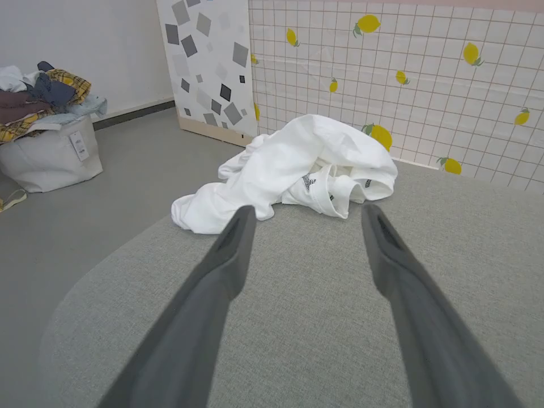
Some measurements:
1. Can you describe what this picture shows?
A gripper with two dark fingers points toward a crumpled white cloth on a grey surface, with a lemon-patterned backdrop behind it and a bag piled with clothes off to the left.
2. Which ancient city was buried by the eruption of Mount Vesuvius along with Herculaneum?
Pompeii
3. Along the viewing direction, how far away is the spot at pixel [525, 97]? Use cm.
67.6 cm.
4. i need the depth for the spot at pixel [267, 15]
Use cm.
98.5 cm.
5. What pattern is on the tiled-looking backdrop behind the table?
It has a grid of thin lines with yellow lemons printed on it.
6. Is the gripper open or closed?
The gripper is open, with a clear gap between its two fingers.
